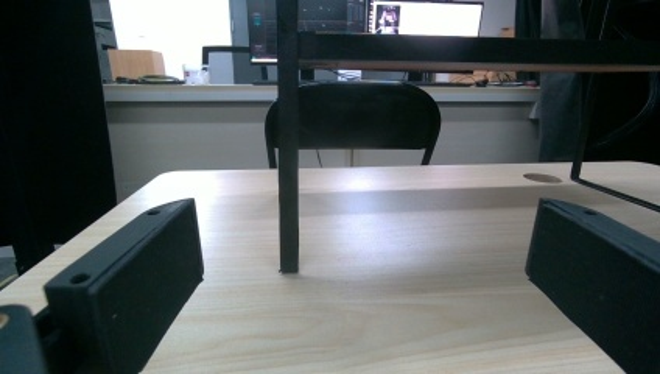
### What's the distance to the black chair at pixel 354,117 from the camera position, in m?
0.782 metres

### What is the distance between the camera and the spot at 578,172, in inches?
19.4 inches

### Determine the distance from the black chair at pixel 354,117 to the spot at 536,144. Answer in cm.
129.0 centimetres

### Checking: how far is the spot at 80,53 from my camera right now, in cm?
104.9 centimetres

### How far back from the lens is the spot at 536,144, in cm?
164.8 centimetres

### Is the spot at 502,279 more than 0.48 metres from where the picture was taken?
no

